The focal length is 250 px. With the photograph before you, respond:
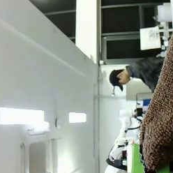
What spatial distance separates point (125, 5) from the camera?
247.16 inches

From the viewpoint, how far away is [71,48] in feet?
15.573

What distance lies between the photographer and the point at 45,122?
350.4cm

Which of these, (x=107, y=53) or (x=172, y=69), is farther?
(x=107, y=53)

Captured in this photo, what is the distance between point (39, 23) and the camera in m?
3.517

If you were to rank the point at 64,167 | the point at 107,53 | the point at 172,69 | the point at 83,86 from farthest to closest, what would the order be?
the point at 107,53 → the point at 83,86 → the point at 64,167 → the point at 172,69

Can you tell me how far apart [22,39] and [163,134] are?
3.094 meters

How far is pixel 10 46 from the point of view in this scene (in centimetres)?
276.9

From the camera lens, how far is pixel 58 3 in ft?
19.817

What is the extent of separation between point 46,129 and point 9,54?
127.4 centimetres

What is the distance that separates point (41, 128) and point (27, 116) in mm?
391

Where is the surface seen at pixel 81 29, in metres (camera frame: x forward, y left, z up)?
(6.155, 0.136, 1.396)

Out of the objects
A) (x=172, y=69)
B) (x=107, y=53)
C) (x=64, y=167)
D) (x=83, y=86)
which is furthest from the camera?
(x=107, y=53)

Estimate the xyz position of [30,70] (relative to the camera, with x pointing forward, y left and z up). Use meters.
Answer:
(3.190, 0.717, 0.199)

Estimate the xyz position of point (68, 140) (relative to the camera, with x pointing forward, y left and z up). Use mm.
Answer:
(4276, 308, -922)

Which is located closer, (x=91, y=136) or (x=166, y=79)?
(x=166, y=79)

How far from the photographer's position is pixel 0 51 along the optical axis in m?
2.567

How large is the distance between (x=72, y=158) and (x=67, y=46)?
201.3 cm

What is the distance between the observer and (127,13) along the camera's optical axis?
20.641 ft

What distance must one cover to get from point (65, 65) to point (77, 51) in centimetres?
78.3

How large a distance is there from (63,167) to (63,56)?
1.863 metres

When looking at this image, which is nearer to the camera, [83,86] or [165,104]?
[165,104]

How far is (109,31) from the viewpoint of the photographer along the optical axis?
6.432m
